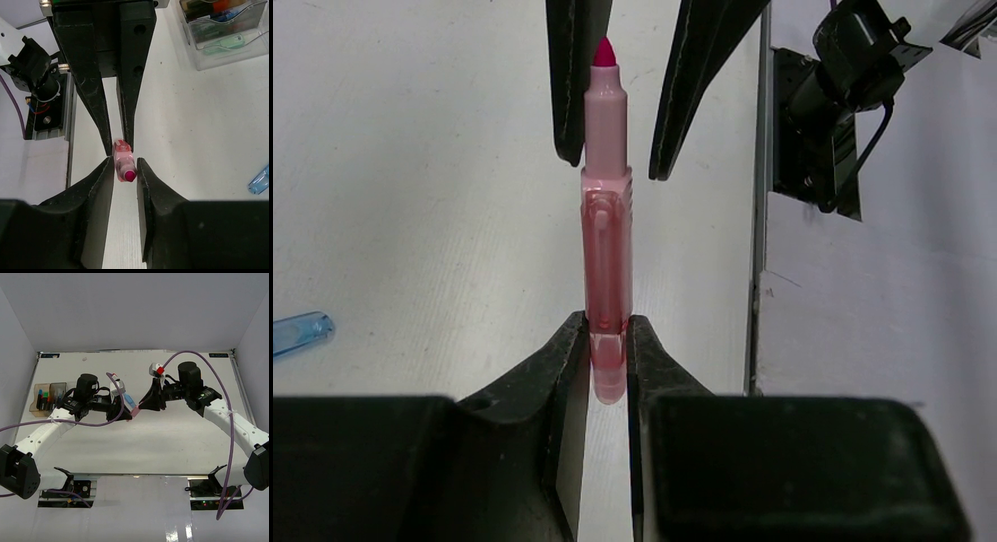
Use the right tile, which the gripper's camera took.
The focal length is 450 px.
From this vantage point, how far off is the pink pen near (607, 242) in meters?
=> ~0.116 m
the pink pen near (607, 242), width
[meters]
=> ~0.013 m
